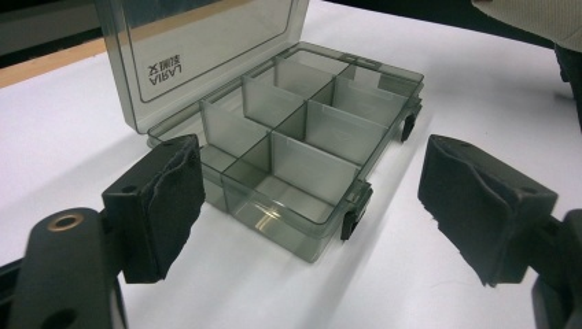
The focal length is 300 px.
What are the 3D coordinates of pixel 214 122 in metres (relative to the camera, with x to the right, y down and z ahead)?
(-0.057, -0.032, 0.223)

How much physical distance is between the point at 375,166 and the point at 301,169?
0.067 m

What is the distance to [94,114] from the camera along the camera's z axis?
27.2 centimetres

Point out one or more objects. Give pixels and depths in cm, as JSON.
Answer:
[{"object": "compartment box", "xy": [301, 158], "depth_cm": 19.5}]

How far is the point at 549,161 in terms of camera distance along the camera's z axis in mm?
251

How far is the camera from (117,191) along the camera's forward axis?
70 millimetres

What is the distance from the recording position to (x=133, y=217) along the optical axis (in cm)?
7.0

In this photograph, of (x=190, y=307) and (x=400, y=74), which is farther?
(x=400, y=74)

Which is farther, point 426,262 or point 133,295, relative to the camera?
point 426,262

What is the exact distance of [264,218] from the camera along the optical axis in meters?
0.170

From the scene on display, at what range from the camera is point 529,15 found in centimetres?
26.6

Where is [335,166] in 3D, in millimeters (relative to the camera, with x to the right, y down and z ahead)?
(27, 1, 184)

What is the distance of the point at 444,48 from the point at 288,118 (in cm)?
34.5

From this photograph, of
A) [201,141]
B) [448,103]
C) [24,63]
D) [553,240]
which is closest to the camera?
[553,240]

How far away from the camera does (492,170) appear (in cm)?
7.8

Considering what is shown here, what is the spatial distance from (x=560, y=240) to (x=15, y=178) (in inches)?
11.60

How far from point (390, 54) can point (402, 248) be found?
309 millimetres

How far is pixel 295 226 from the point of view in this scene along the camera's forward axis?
149 mm
